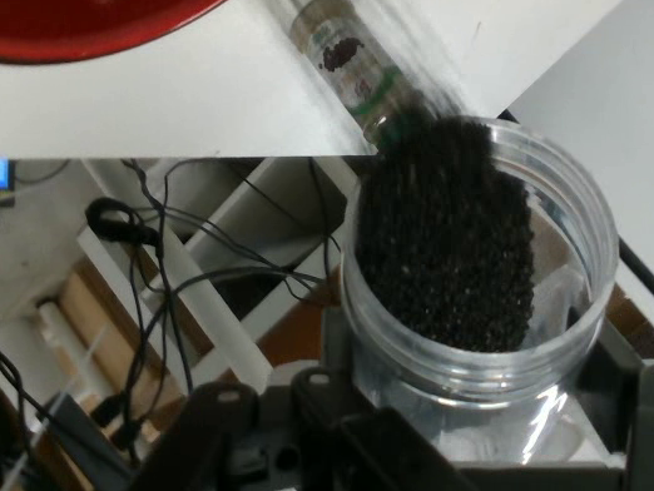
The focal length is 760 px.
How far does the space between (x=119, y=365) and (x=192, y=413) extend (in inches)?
65.48

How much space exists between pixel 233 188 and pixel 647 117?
0.934 metres

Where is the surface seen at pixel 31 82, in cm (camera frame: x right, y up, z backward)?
(-12.1, 6.7, -31.7)

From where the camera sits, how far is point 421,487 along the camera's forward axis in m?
0.102

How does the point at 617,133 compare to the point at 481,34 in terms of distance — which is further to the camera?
the point at 617,133

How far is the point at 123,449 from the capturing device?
0.569m

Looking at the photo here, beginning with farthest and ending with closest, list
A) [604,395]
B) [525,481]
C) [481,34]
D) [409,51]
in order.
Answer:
[481,34] → [409,51] → [604,395] → [525,481]

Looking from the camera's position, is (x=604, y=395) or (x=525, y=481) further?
(x=604, y=395)

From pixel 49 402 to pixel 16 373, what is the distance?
31mm

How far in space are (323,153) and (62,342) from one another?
4.503ft

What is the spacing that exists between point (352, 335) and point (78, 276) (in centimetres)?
168.2

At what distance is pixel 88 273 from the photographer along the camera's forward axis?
1.736m

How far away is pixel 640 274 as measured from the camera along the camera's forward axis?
94.1 centimetres

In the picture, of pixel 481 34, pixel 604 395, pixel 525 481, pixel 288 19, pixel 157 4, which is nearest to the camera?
pixel 525 481

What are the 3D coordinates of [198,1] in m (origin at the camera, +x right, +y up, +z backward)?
(-0.041, 0.077, -0.244)

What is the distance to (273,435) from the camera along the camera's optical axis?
139mm

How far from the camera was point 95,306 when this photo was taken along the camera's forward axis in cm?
174.2

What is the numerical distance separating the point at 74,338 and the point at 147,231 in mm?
1164

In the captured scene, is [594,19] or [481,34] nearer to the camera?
[481,34]

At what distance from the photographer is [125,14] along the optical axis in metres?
0.234

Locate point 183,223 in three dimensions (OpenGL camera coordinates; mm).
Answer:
(-285, 44, -1516)

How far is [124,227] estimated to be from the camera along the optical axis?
74.4 cm

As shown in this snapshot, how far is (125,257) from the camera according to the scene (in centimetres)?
165.9
